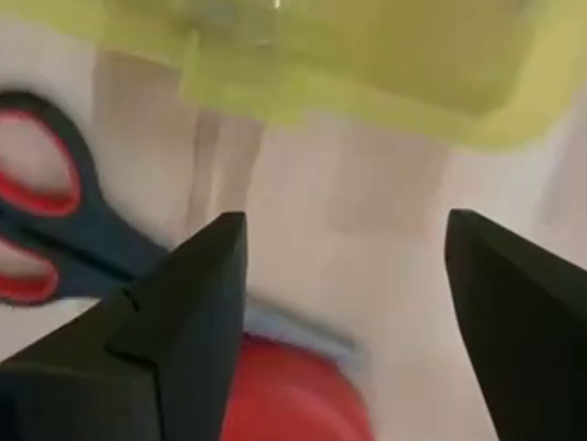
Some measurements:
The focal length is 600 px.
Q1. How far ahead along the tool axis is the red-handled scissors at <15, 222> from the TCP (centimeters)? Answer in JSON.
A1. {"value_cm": 9.4}

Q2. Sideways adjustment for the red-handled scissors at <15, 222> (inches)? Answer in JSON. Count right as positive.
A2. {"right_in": -4.5}

